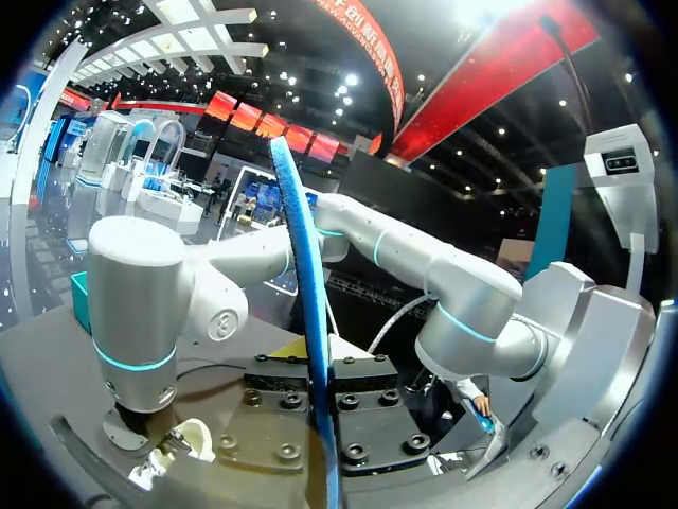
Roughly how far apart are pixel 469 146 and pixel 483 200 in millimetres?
2183

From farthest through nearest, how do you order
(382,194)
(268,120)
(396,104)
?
(268,120), (396,104), (382,194)

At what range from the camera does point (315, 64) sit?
3.732 m

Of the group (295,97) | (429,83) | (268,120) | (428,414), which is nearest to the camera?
(428,414)

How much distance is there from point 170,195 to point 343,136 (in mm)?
5037

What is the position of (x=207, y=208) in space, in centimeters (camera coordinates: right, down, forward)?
(-360.7, -132.0, 570.6)

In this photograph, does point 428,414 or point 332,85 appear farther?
point 332,85

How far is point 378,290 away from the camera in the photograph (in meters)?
2.505

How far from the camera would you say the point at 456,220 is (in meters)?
2.384

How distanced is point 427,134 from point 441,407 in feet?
15.504

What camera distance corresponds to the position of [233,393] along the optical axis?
19.13 inches

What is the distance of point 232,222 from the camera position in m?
6.041

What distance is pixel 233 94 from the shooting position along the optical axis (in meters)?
5.358

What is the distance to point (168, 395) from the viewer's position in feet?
0.501

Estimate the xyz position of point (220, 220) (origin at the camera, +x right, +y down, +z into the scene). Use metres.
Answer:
(-3.230, -0.989, 5.944)

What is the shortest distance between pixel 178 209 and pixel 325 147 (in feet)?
14.123

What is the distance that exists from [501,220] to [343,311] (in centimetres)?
712.7

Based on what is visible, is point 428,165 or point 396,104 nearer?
point 396,104

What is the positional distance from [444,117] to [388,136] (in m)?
2.028

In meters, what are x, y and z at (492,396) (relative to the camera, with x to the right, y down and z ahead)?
(0.371, 0.328, 0.339)

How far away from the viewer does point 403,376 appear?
218.9cm

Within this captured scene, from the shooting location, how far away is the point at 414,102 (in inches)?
156.95
